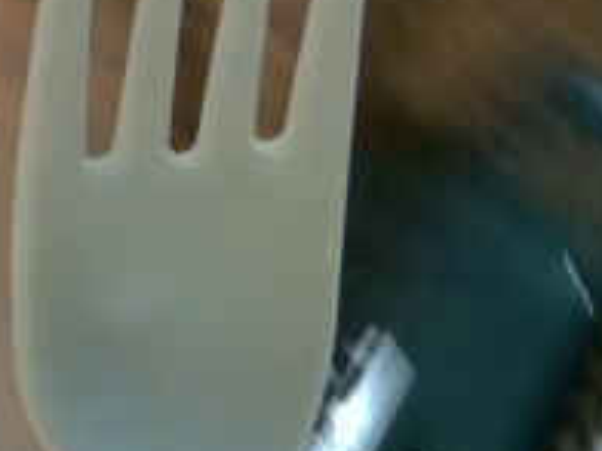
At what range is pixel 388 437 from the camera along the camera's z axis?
0.279 meters

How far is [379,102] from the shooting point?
0.907ft

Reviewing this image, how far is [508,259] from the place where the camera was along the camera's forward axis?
0.950 feet

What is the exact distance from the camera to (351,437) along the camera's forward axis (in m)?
0.274

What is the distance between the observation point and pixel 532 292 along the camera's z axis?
0.295 meters

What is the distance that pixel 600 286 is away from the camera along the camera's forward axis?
30.2 centimetres
